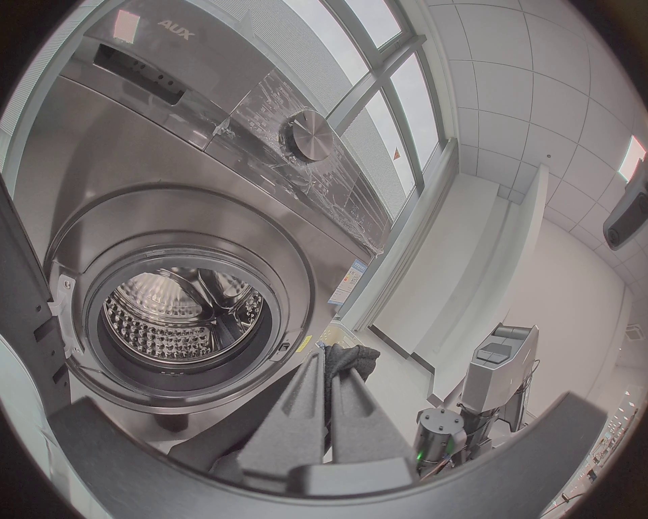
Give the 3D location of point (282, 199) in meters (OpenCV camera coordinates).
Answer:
(-0.049, -0.071, 0.198)

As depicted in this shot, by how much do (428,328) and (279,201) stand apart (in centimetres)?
249.1

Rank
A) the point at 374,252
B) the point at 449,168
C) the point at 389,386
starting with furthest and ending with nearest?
the point at 449,168, the point at 389,386, the point at 374,252

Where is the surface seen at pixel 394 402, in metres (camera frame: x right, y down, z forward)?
(0.527, 1.078, 1.035)

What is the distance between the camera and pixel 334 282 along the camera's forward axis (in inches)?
13.61

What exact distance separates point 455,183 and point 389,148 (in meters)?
1.649

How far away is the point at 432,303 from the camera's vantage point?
2.045 metres

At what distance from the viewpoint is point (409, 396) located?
1189 millimetres

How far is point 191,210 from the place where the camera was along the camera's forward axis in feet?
0.487

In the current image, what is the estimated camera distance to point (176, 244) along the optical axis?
0.153m

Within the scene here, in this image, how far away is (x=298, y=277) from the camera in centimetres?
28.6

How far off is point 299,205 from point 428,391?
214.4 cm

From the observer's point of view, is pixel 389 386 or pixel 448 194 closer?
pixel 389 386

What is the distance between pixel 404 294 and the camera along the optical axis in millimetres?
2251

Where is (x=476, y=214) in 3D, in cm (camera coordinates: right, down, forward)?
(215.7, -63.6, 196.6)

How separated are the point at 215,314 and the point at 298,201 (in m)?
0.534

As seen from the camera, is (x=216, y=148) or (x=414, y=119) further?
(x=414, y=119)

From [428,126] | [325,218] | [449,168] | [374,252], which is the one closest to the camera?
[325,218]

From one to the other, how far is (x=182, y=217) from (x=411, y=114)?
2.028 meters

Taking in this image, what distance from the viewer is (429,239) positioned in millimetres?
2235

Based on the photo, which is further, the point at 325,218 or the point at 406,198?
the point at 406,198

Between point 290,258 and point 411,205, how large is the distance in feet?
6.985

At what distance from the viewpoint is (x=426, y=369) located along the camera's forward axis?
77.29 inches
